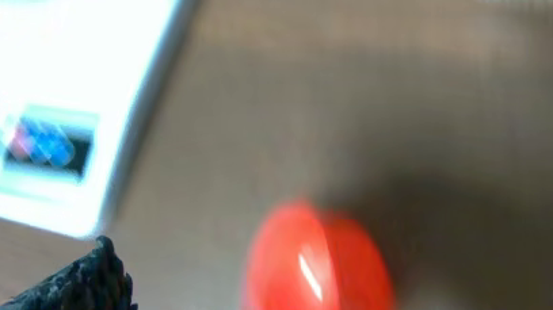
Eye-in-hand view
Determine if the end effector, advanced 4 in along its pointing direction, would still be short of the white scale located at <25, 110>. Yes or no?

yes

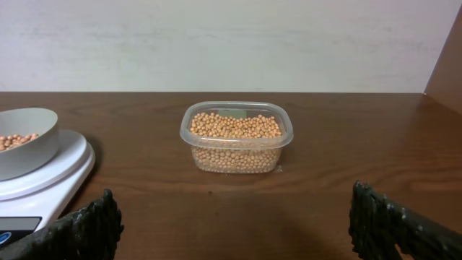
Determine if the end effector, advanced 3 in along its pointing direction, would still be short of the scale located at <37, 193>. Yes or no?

yes

